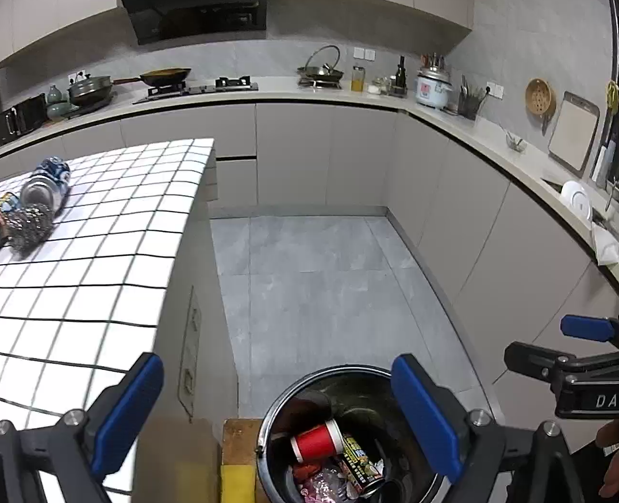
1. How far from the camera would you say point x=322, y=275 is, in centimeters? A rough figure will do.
about 148 centimeters
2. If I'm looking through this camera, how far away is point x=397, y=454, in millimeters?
about 380 millimeters
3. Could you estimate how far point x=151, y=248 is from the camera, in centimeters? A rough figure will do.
about 23 centimeters
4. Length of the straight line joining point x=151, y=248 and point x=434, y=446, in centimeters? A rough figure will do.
about 25 centimeters
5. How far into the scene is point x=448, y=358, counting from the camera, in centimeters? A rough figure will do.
about 113 centimeters
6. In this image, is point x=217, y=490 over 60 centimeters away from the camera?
no
